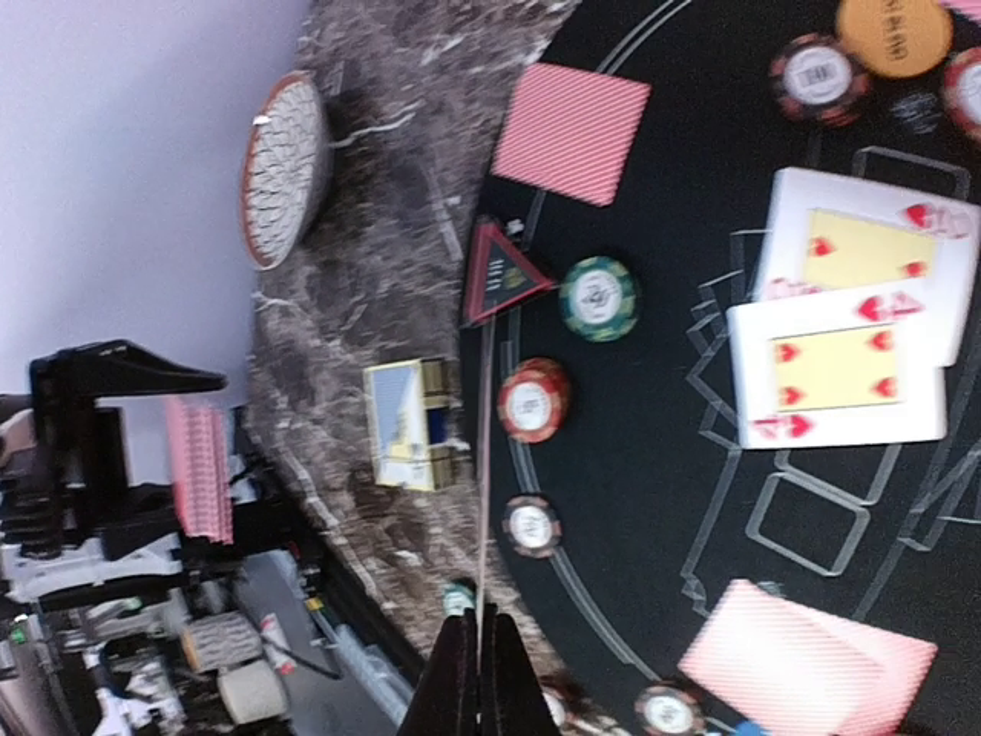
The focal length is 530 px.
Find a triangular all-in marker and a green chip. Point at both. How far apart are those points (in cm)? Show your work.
Triangular all-in marker: pixel (501, 276), depth ≈ 30.3 cm
Green chip: pixel (598, 295), depth ≈ 25.1 cm
Offset in the image plane ≈ 4.8 cm
Depth offset = 30.3 - 25.1 = 5.2 cm
Distance = √(offset in the image plane² + depth offset²) = √(4.8² + 5.2²) = 7.1 cm
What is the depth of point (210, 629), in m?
0.718
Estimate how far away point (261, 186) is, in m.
0.551
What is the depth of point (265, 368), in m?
0.611
